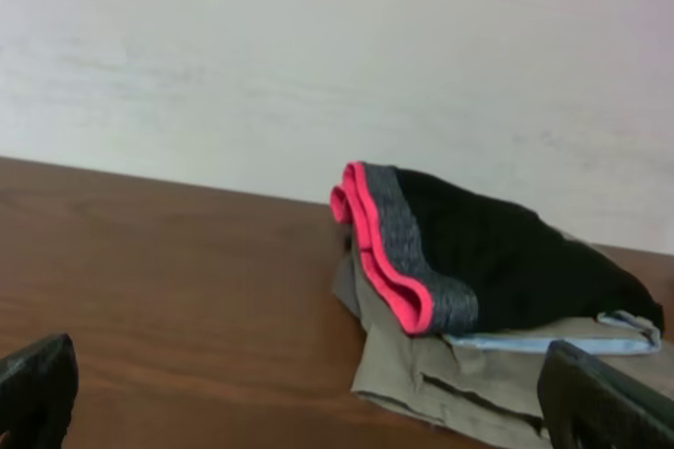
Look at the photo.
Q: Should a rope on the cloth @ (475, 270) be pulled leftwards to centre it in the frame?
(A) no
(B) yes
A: B
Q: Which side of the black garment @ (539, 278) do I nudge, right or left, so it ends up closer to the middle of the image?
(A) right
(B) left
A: A
